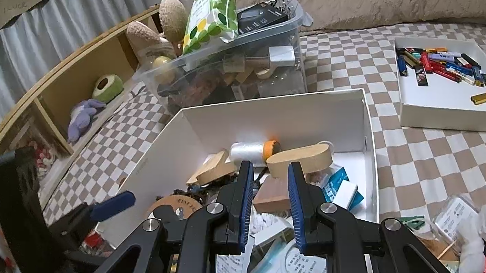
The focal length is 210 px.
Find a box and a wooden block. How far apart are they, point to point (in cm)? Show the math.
Box: pixel (437, 110), depth ~ 27.0 cm
Wooden block: pixel (316, 157), depth ~ 26.1 cm
Difference across the image ~ 22.1 cm
Depth difference = 27.0 - 26.1 = 0.9 cm
Total distance = sqrt(difference across the image**2 + depth difference**2) = sqrt(22.1**2 + 0.9**2) = 22.1 cm
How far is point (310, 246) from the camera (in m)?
0.063
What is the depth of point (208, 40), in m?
0.330
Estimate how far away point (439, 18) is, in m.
0.562
